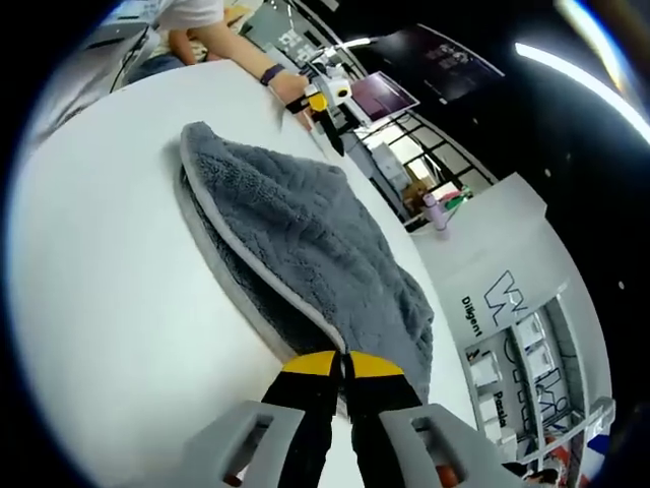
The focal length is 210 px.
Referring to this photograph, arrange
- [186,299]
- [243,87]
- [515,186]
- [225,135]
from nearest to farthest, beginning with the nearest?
[186,299]
[225,135]
[243,87]
[515,186]

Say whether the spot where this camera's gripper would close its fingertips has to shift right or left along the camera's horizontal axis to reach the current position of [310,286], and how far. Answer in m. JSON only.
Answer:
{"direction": "left", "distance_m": 0.029}

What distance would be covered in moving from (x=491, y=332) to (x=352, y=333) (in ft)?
6.706

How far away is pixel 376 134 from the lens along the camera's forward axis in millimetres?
5192

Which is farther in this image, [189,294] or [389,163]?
[389,163]

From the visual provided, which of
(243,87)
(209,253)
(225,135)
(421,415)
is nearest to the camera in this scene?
(421,415)

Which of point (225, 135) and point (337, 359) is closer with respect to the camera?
point (337, 359)

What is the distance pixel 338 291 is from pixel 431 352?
0.693 ft

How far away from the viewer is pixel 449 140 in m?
3.779

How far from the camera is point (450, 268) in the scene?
2.467 metres

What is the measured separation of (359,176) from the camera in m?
0.685

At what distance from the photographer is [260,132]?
0.749ft

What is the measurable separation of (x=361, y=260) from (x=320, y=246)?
58mm

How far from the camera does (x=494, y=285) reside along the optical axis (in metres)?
2.124

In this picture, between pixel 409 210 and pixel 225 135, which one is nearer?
pixel 225 135

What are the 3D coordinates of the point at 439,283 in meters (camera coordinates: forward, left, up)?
(2.528, -1.289, -0.364)

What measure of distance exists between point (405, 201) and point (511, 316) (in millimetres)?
2059

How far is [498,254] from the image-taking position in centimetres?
215.9

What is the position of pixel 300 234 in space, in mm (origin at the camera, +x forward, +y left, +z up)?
(150, 27, 14)

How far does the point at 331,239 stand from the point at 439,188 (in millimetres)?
4158

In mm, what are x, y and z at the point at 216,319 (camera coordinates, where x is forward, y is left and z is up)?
(88, 59, -31)

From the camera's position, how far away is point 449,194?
2331 millimetres

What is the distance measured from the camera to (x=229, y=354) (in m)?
0.084

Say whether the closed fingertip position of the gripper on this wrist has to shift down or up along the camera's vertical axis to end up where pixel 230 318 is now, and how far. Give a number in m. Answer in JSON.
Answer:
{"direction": "up", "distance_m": 0.023}

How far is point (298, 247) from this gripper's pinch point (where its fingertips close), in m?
0.074

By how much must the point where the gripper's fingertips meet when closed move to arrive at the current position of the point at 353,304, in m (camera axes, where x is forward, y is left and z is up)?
(0.049, -0.002, 0.014)

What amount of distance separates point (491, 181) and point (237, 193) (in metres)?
4.241
